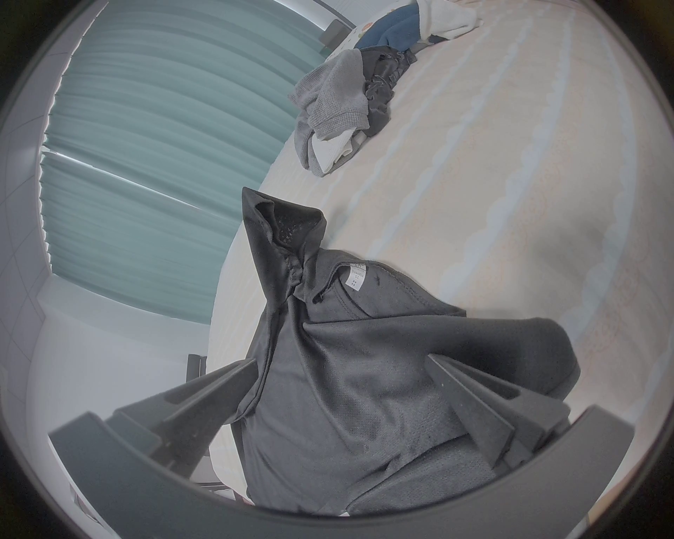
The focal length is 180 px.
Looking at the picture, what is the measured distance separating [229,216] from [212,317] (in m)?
0.883

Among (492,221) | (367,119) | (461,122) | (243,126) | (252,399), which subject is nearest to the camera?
(492,221)

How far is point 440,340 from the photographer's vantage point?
0.090 m

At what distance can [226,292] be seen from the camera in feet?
2.621

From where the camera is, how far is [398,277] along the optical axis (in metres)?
0.141

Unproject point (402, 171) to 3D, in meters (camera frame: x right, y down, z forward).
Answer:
(0.070, -0.104, 0.171)

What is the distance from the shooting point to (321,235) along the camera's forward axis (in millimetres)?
221

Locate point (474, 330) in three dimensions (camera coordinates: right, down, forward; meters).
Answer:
(0.070, 0.030, 0.076)

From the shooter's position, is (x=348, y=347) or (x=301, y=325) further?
(x=301, y=325)

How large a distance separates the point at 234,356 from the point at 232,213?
136.5cm

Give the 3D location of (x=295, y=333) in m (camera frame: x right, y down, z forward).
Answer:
(-0.049, 0.076, 0.207)

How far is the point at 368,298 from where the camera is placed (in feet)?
0.530

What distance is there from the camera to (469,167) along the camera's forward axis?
0.116m

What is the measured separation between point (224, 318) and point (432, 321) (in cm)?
80.0

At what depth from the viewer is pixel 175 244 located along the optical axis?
1.354 metres

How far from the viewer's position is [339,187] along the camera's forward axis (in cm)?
25.7

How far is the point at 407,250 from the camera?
0.145 meters

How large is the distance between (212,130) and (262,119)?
0.370m

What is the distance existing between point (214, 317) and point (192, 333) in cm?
163.0

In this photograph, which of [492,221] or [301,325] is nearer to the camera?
[492,221]

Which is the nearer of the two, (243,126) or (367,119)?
(367,119)

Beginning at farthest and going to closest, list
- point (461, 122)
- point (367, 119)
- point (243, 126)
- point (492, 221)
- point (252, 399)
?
point (243, 126) → point (252, 399) → point (367, 119) → point (461, 122) → point (492, 221)

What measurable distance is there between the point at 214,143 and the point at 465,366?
64.91 inches
